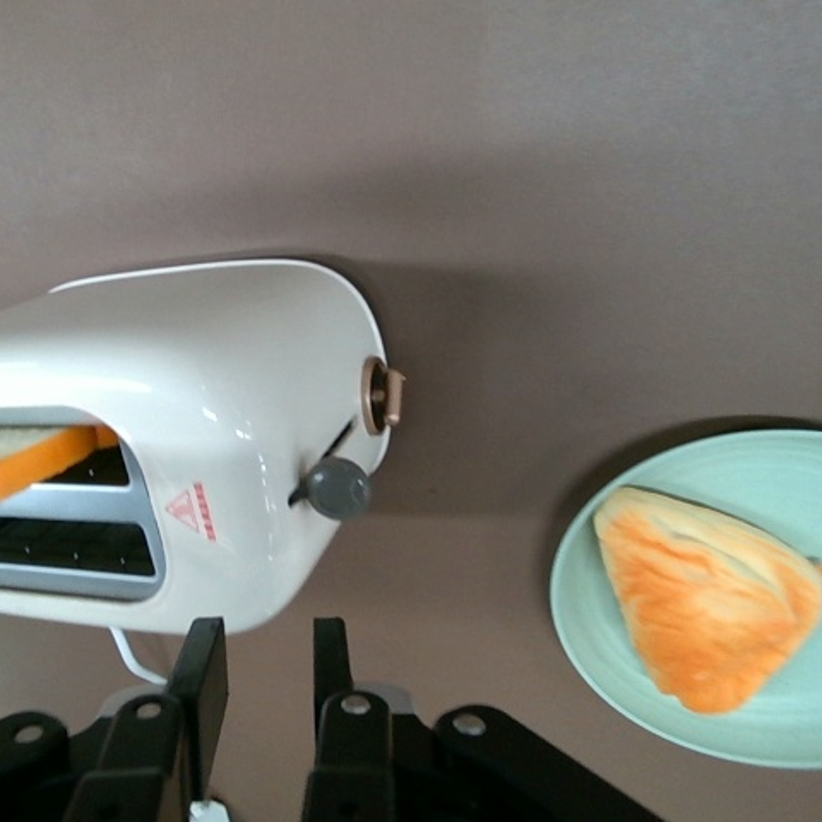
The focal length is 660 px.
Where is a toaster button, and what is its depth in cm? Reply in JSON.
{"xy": [338, 488], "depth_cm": 23.5}
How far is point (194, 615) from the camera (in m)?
0.261
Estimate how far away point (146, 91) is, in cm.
35.2
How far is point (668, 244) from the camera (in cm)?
29.9
